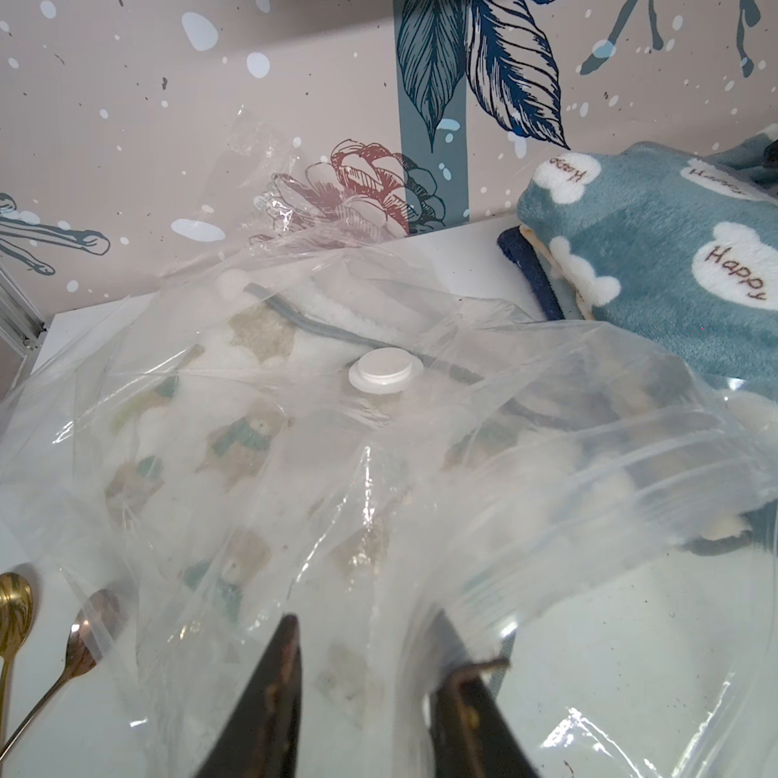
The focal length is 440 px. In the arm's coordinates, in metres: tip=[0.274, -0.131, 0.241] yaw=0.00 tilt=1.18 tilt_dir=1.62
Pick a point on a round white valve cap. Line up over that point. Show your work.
Round white valve cap: at (384, 371)
Where the gripper would land: (399, 728)
Offset right in the image ≈ 0.003 m
Offset up in the image ≈ 0.228 m
Image right, in the arm's axes = (cos(yaw), sin(yaw)) = (cos(0.00), sin(0.00)) = (1.000, 0.000)
Image up, in the arm's axes = (-sin(yaw), cos(yaw)) = (0.000, 1.000)
Move = offset right × image right + offset up × image up = 0.003 × (1.000, 0.000) + 0.228 × (0.000, 1.000) = (0.003, 0.228) m
Goal = tip + move = (0.274, -0.131) + (0.003, 0.228) = (0.277, 0.097) m
Length of the move = √(0.003² + 0.228²) = 0.228 m
Lined up before the move (within 0.02 m)? 0.228 ≥ 0.02, so no
